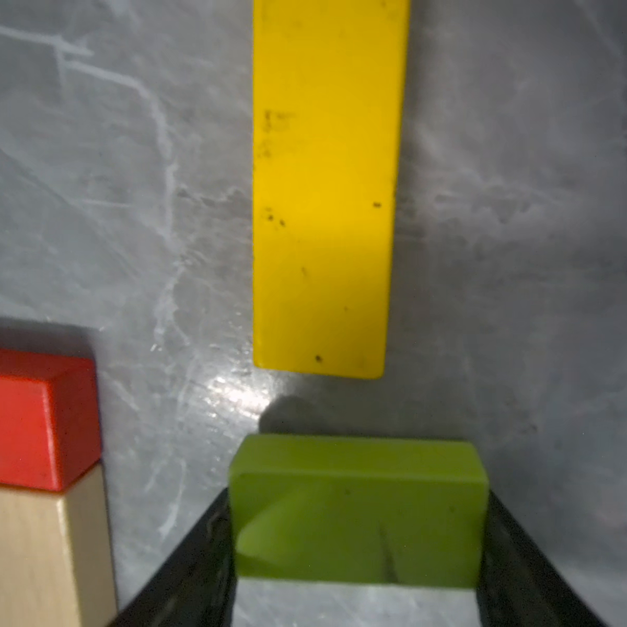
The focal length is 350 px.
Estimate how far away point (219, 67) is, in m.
0.08
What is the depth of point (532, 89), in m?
0.08
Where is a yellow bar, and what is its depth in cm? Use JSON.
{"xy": [327, 46], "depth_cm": 6.7}
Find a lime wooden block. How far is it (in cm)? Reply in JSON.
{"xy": [355, 510], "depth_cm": 8.0}
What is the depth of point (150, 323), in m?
0.10
